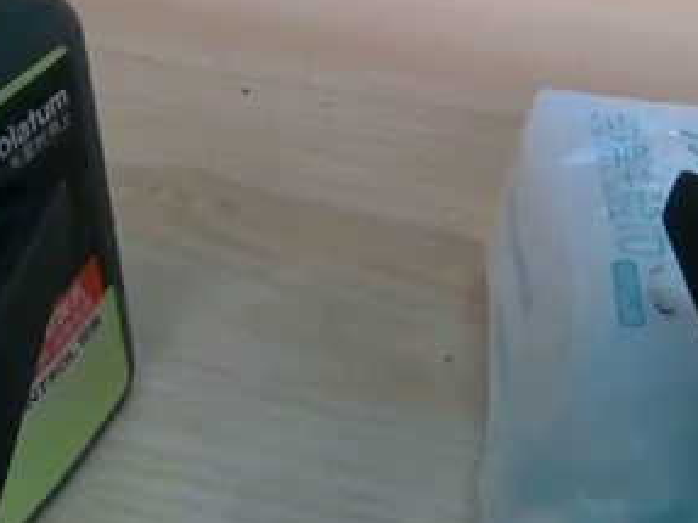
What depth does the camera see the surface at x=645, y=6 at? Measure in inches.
About 12.9 inches
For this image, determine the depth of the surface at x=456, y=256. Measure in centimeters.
About 22.3 centimeters
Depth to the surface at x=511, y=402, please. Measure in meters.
About 0.157 meters
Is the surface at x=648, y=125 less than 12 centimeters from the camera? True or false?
False
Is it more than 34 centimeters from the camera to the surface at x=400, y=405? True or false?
False
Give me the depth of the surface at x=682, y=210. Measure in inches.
About 4.7 inches
